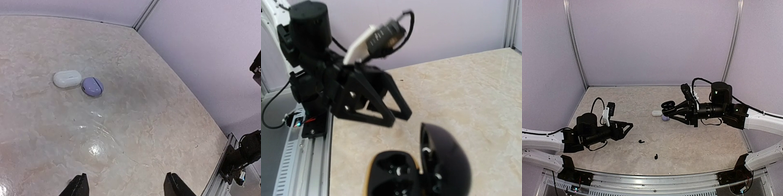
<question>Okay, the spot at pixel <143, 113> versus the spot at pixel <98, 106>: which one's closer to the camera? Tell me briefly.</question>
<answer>The spot at pixel <98, 106>, it seems.</answer>
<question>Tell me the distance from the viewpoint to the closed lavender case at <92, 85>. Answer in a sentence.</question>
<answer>It's 36.7 centimetres away.</answer>
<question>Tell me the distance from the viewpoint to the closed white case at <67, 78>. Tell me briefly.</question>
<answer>Around 33.8 centimetres.</answer>
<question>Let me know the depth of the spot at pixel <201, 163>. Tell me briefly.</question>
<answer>Around 42.9 centimetres.</answer>
